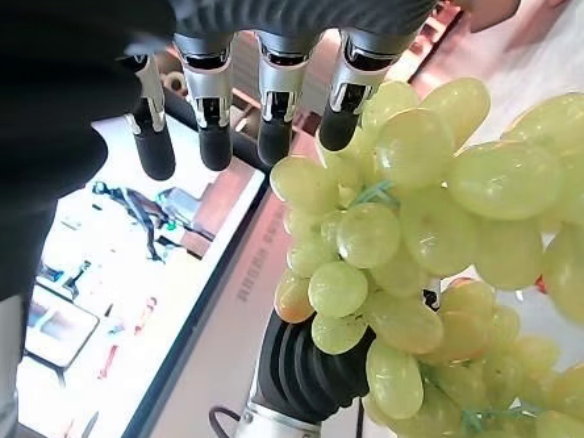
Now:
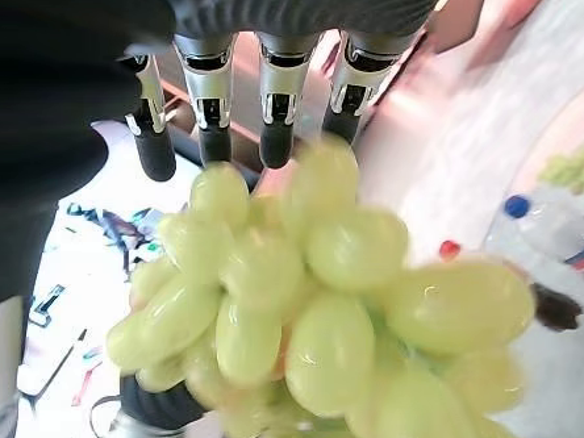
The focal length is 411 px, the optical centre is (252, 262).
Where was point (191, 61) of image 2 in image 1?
on the gripper
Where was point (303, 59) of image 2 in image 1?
on the gripper
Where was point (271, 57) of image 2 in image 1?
on the gripper
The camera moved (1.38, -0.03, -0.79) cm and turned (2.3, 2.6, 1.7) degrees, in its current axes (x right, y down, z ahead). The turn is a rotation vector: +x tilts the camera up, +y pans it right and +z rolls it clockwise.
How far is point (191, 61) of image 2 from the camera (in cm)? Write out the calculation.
Same point in image 1: it moves with the camera, so can't triangulate
Depth by eye ~ 11.1 cm
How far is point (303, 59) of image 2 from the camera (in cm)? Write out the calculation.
Same point in image 1: it moves with the camera, so can't triangulate
Depth by eye ~ 12.3 cm
